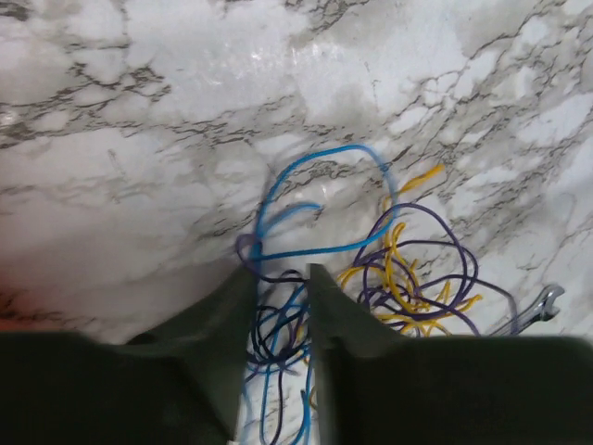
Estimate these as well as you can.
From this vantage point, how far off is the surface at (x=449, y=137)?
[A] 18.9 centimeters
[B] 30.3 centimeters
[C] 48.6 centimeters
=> A
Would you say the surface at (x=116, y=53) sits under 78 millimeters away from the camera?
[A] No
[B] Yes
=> A
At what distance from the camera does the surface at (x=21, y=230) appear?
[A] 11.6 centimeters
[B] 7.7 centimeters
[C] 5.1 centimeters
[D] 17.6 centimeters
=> A
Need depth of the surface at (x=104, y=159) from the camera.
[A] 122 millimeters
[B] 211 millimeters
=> A
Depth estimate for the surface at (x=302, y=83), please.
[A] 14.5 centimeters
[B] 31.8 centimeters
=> A
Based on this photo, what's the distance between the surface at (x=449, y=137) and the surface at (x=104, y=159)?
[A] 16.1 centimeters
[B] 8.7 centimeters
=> A
